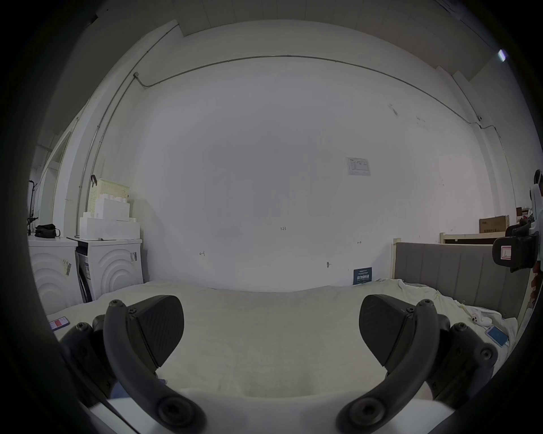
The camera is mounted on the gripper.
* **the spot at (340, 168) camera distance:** 4 feet
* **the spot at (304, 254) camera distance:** 4 feet
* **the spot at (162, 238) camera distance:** 4 feet
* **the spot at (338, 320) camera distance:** 2 feet
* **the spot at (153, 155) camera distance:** 4 feet
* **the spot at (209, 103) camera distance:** 4 feet
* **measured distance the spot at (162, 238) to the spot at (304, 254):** 4 feet
